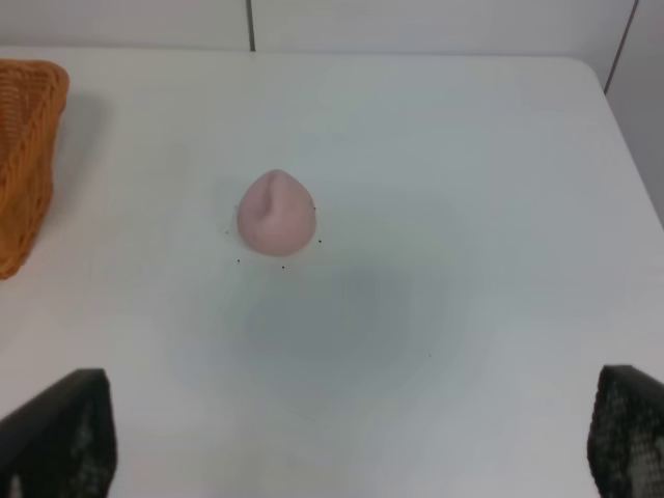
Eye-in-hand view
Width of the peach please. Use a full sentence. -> The peach is approximately 63 mm in width.
